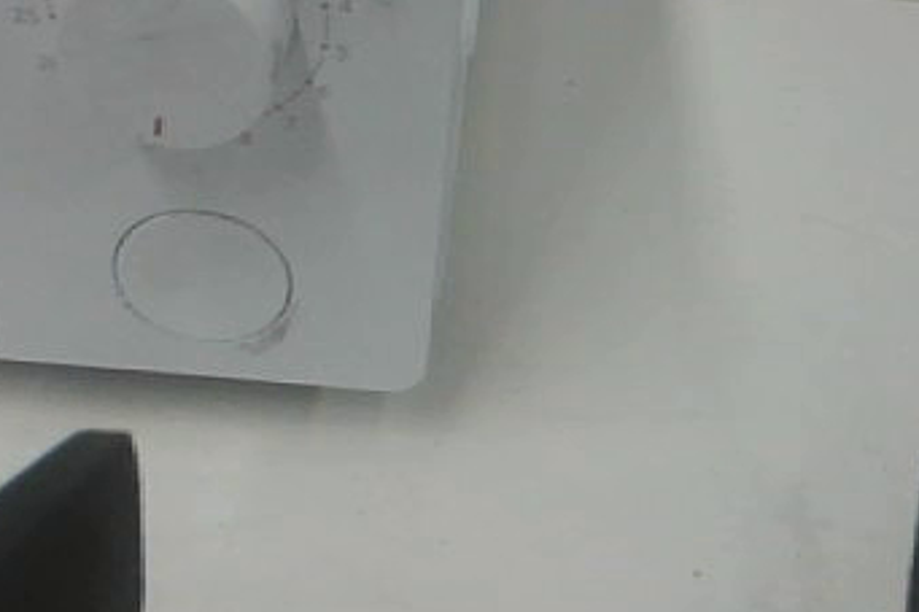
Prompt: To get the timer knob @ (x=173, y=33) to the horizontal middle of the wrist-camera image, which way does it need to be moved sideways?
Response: right

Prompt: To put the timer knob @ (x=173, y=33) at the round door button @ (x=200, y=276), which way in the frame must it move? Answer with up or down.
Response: down

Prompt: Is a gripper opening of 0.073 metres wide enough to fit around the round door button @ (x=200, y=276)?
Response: yes

